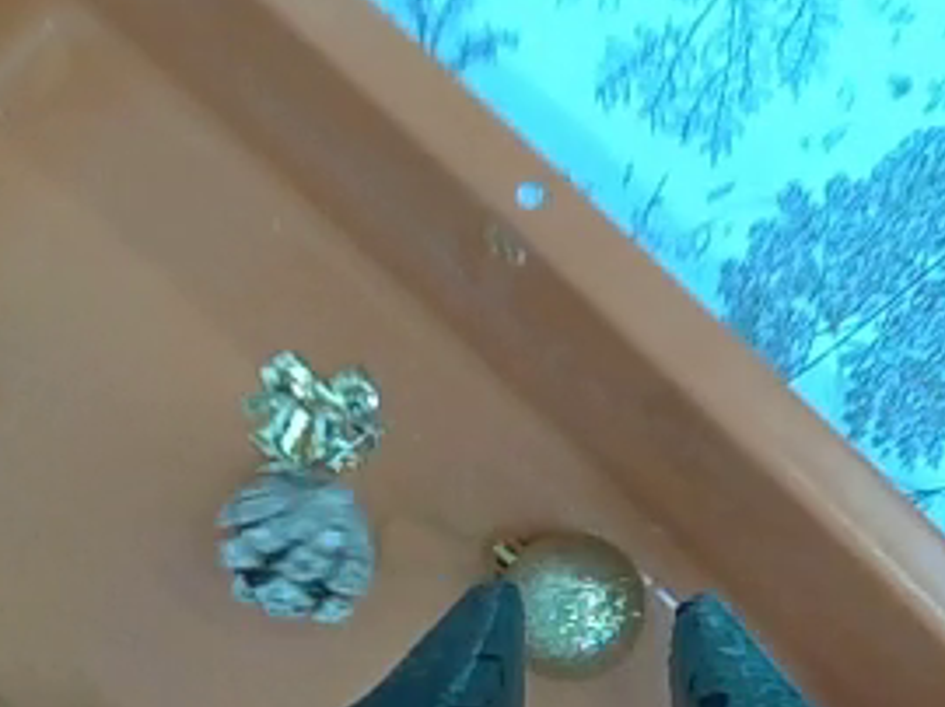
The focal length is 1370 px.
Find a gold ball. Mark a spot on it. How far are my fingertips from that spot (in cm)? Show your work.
Where the fingertips would meet: pixel (592, 624), depth ≈ 14.9 cm
Gold ball: pixel (575, 603), depth ≈ 35.5 cm
Forward = object depth - fingertip depth = 35.5 - 14.9 = 20.6 cm
Right of the fingertips ≈ -0.7 cm
Down from the fingertips ≈ 2.1 cm
Straight-line distance = sqrt(forward^2 + right^2 + down^2) = sqrt(20.6^2 + (-0.7)^2 + 2.1^2) = 20.7 cm
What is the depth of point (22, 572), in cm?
36.7
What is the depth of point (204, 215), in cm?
37.9
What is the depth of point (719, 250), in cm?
38.5
